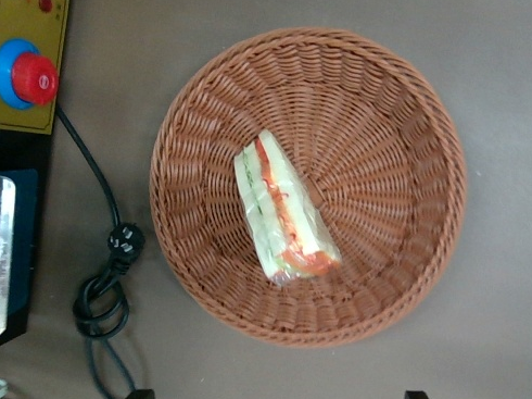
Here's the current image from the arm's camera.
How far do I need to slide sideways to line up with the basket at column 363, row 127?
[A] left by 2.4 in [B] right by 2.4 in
B
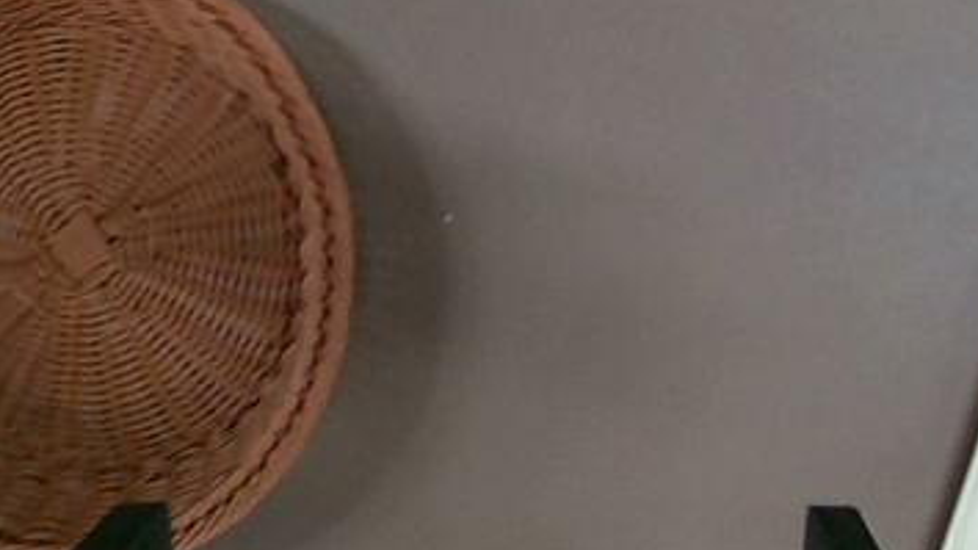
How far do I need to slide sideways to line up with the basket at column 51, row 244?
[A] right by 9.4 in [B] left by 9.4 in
B
